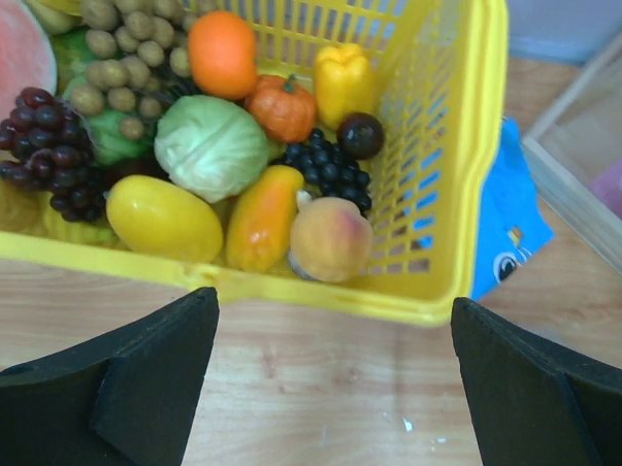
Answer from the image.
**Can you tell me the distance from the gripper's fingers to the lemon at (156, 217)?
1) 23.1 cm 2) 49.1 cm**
1

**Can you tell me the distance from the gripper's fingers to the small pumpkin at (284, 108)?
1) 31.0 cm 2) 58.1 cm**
1

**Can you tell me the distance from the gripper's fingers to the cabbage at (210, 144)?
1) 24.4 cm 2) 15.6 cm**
1

